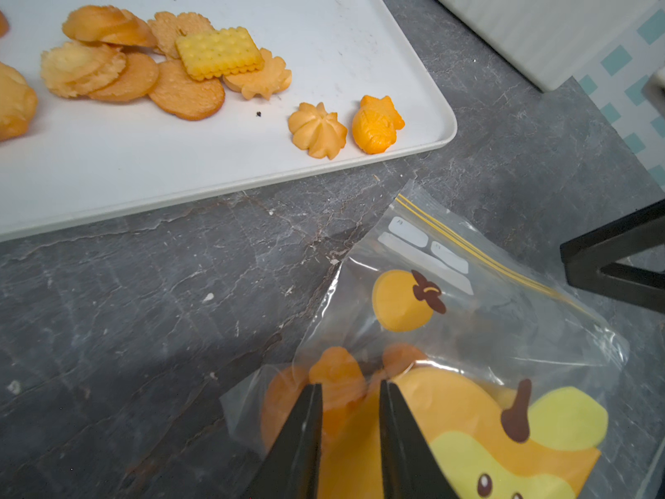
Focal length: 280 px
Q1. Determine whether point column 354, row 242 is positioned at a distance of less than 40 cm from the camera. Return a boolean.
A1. true

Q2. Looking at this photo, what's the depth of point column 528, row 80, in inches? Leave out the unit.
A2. 14.3

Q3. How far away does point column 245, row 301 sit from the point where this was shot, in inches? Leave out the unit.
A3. 5.8

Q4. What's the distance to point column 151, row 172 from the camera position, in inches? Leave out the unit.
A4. 6.1

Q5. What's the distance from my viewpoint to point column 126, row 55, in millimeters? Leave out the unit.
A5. 163

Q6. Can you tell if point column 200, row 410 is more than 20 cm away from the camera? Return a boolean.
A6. false

